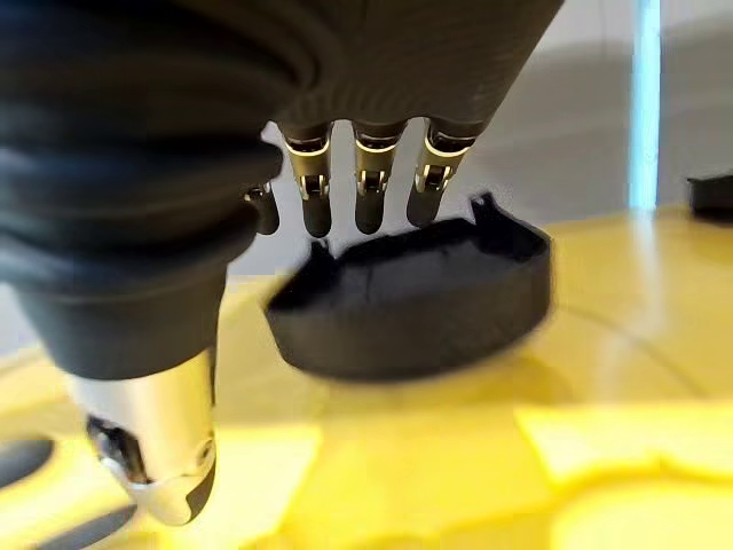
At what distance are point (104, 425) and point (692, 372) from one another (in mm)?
200

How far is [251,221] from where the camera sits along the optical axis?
0.205 ft

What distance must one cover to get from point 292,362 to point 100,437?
0.09 meters

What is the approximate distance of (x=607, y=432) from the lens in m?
0.13

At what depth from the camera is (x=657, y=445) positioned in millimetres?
119

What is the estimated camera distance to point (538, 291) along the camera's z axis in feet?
0.47

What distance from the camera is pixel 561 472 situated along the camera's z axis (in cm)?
12.0

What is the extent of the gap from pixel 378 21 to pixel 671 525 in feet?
0.45

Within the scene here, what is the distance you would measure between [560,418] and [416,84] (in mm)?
134

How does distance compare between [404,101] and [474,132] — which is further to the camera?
[474,132]

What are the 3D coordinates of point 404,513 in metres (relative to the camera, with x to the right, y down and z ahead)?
(0.018, 0.074, 0.121)

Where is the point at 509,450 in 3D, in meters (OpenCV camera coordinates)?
(0.059, 0.058, 0.133)

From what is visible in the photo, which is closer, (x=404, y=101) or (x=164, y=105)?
(x=164, y=105)

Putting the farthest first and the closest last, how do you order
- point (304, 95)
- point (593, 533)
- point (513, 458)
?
point (513, 458) > point (593, 533) > point (304, 95)

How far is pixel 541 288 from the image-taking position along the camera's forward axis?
145 mm

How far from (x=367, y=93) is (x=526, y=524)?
123 mm

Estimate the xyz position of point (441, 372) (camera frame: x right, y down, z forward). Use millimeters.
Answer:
(36, 31, 140)

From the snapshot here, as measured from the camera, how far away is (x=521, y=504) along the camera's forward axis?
113 millimetres

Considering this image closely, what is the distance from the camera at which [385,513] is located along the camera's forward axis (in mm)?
123

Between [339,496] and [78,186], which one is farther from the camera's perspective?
[339,496]

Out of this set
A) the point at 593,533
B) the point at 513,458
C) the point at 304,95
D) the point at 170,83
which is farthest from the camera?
the point at 513,458

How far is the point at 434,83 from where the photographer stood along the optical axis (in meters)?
0.07

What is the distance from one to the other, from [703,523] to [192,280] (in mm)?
138
